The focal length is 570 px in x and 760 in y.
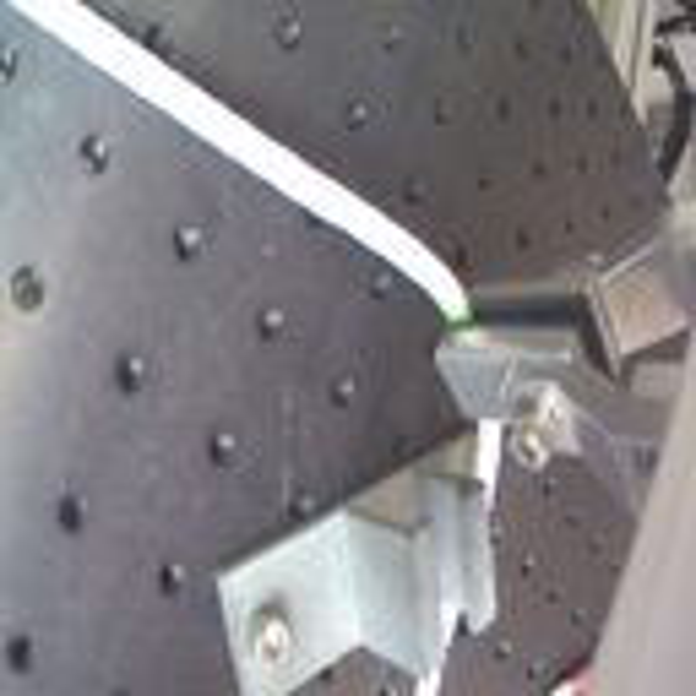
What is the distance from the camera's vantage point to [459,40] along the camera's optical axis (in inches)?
7.01

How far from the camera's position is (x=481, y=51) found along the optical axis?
7.10 inches

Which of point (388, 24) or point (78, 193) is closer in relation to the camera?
point (78, 193)

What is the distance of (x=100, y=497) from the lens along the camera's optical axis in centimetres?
10.7

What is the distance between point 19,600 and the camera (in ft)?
0.315

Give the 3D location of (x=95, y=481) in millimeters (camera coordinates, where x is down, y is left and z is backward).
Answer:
(20, 50, -106)

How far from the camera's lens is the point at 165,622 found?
0.115 m

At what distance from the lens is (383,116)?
0.153m

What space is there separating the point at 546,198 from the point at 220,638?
16.0 centimetres

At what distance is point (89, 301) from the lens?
0.348ft

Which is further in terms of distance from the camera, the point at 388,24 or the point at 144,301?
the point at 388,24

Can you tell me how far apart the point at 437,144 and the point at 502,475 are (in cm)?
8.4

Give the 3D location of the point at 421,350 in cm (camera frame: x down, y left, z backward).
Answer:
(0.1, -2.2, -16.1)

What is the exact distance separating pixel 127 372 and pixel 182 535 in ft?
0.095

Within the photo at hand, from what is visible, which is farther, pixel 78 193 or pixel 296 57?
pixel 296 57

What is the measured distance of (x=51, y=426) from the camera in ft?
0.332

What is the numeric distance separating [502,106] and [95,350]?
14.9 cm

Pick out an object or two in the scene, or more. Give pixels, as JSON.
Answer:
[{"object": "cable", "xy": [247, 149]}]
